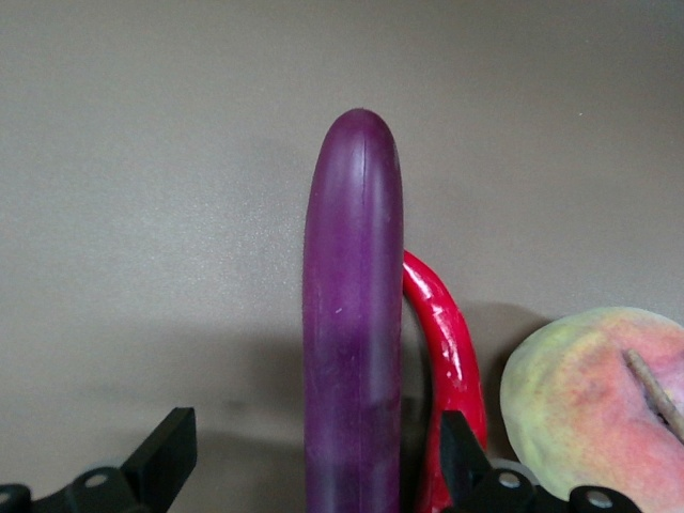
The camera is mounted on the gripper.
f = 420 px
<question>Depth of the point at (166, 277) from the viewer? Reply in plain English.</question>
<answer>Somewhere near 183mm.</answer>
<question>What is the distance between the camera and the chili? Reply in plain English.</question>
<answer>It's 181mm away.</answer>
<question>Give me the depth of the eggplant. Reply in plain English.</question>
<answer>About 155mm.</answer>
